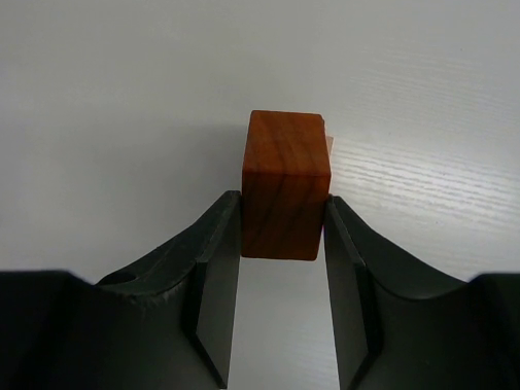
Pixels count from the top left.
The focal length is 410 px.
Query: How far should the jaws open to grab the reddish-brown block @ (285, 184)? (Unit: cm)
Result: Approx. 2.9cm.
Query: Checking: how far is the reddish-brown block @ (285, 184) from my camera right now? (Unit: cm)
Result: Approx. 13.8cm.
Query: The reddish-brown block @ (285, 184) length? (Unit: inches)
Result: Approx. 2.2in.
